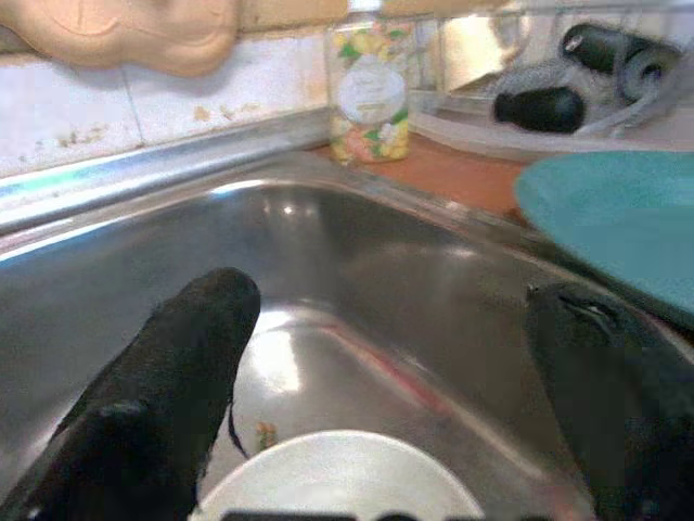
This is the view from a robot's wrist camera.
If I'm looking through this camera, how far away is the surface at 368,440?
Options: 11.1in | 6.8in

11.1in

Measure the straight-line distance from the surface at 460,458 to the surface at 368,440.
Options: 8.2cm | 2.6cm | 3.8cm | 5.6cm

8.2cm

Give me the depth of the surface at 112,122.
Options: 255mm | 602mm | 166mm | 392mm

392mm

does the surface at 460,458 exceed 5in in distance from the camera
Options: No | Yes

Yes

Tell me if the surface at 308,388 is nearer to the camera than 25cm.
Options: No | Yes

No

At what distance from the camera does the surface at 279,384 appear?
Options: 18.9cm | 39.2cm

39.2cm

